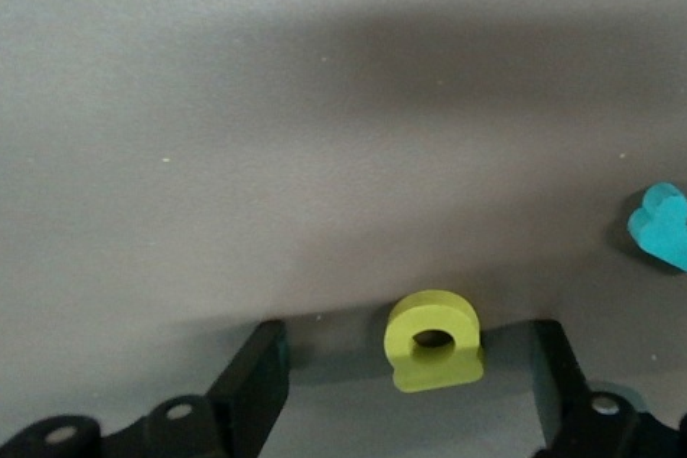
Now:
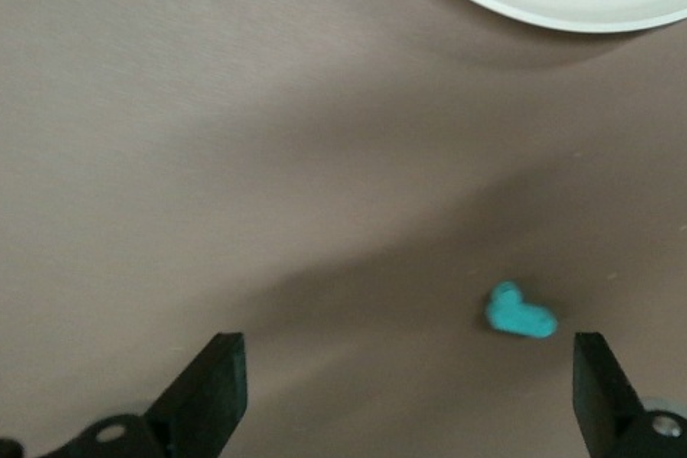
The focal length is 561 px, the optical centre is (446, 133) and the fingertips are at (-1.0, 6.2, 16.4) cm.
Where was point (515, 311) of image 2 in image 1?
[674, 232]
